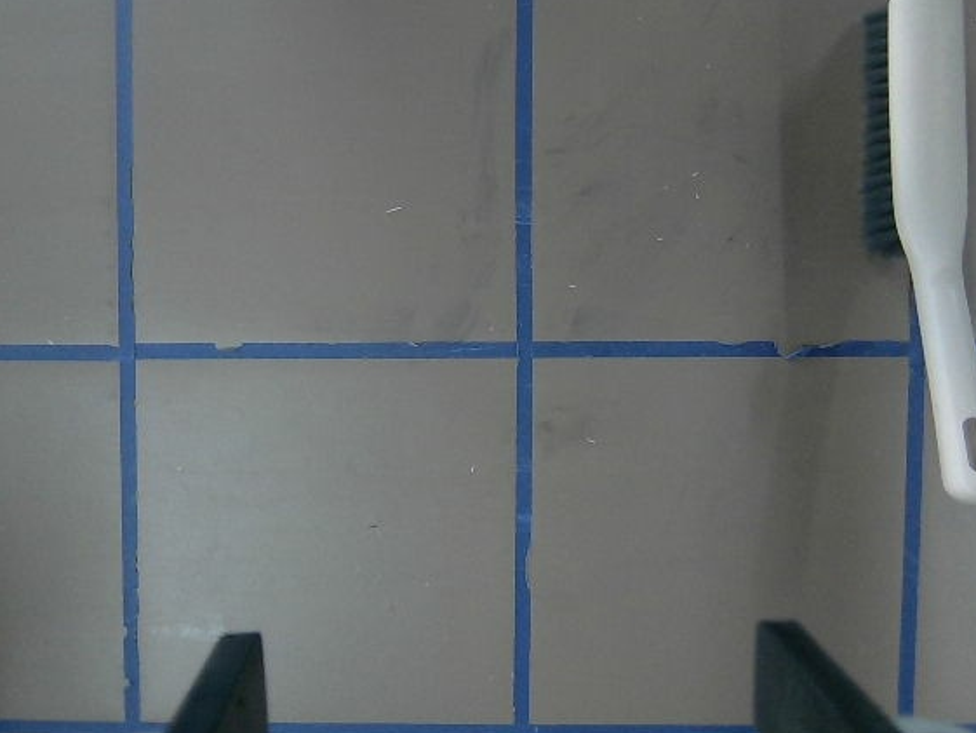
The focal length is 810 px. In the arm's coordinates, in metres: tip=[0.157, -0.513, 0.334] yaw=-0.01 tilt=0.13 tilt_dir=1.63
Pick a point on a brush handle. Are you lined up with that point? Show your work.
Brush handle: pixel (924, 11)
Where the gripper would land: (474, 460)
Error right in the picture ~ 0.245 m
Error up in the picture ~ 0.239 m
Picture right, in the arm's axes = (cos(yaw), sin(yaw)) = (cos(-0.01), sin(-0.01)) = (1.000, -0.010)
Picture up, in the arm's axes = (-sin(yaw), cos(yaw)) = (0.010, 1.000)
Move = error right * picture right + error up * picture up = 0.245 * (1.000, -0.010) + 0.239 * (0.010, 1.000) = (0.247, 0.237) m
New position = tip + move = (0.157, -0.513) + (0.247, 0.237) = (0.404, -0.276) m
Length of the move = sqrt(0.247**2 + 0.237**2) = 0.342 m
Lined up (within 0.02 m)? 0.342 >= 0.02, so no
